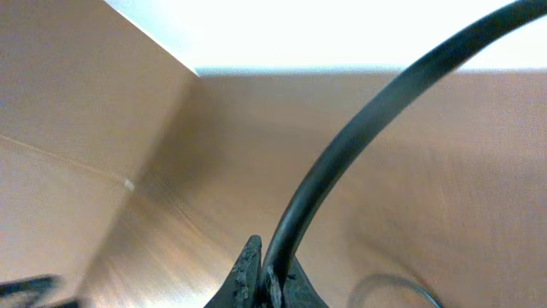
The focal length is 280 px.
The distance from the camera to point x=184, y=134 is 81.8 cm.
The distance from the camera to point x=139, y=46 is 82.2 cm.
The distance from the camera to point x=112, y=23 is 76.3 cm.
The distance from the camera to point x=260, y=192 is 54.8 cm.
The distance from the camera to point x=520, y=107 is 34.9 cm.
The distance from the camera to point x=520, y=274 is 28.7 cm.
